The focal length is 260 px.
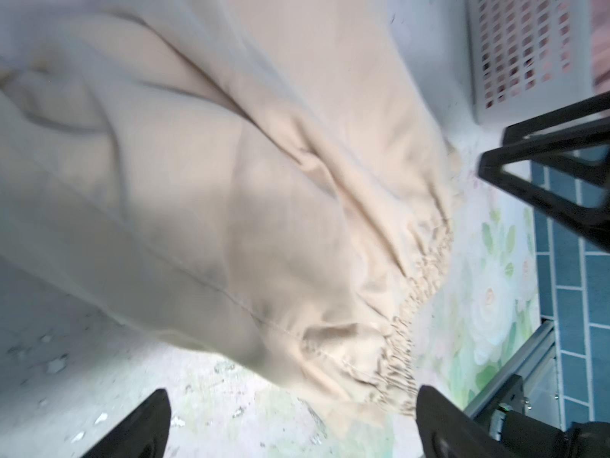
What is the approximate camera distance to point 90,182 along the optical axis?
0.333 ft

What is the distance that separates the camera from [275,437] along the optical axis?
16.7 cm

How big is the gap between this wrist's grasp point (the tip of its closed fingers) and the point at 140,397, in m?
0.088

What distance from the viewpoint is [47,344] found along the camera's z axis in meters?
0.104

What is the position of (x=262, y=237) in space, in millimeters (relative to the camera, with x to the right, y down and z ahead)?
(-23, 5, 136)

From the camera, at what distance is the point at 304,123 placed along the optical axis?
149 mm

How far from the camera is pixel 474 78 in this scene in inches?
14.42

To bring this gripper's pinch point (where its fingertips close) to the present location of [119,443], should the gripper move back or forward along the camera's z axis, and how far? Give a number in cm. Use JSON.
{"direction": "back", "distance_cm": 2.8}

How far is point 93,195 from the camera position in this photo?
10.2 centimetres

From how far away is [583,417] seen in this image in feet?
1.770

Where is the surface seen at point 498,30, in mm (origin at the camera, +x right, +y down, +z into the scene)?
(228, -216, 334)

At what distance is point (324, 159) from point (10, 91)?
0.143m

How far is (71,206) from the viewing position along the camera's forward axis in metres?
0.099

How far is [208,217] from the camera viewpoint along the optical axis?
124mm

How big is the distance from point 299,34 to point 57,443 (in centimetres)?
24.0

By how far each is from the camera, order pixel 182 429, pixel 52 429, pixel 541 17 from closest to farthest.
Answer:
pixel 52 429
pixel 182 429
pixel 541 17

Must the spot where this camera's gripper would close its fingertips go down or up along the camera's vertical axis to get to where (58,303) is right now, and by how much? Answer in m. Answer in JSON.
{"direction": "up", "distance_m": 0.027}

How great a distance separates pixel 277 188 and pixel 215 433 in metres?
0.139

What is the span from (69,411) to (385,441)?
25.0cm

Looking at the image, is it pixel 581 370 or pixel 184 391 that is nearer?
pixel 184 391

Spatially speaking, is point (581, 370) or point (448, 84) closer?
point (448, 84)

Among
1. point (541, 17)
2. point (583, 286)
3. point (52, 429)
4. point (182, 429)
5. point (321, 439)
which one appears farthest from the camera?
point (583, 286)

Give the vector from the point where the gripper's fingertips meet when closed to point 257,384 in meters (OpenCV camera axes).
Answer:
(-0.026, 0.038, 0.072)

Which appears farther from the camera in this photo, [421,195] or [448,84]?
[448,84]

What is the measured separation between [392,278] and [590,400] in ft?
2.264

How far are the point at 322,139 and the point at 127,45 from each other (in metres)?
0.102

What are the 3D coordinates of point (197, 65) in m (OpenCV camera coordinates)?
(-0.054, -0.076, 0.133)
